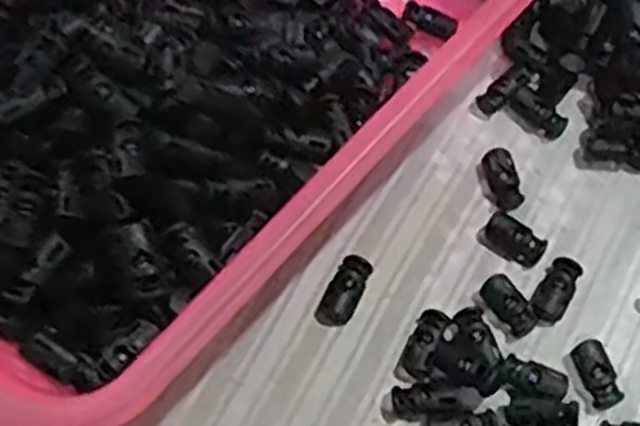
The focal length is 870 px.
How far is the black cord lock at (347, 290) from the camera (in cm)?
35.5
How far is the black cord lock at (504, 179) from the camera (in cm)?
38.0
